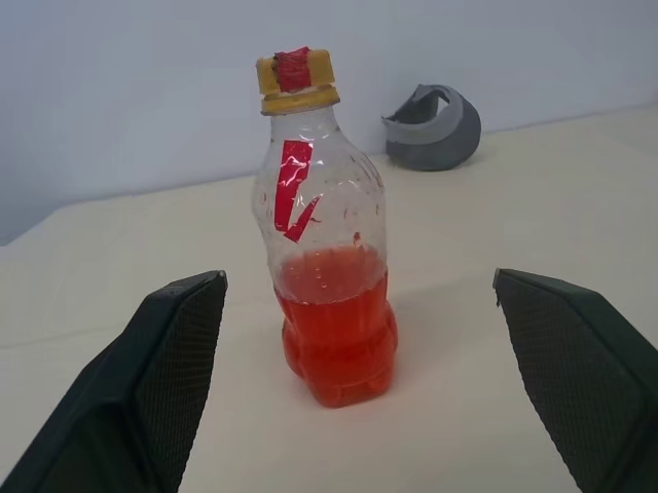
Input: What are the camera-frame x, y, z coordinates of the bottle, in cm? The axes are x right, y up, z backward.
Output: (-0.4, 2.4, -16.6)
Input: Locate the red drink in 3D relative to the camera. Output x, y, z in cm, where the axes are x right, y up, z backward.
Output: (0.5, -3.5, -18.8)
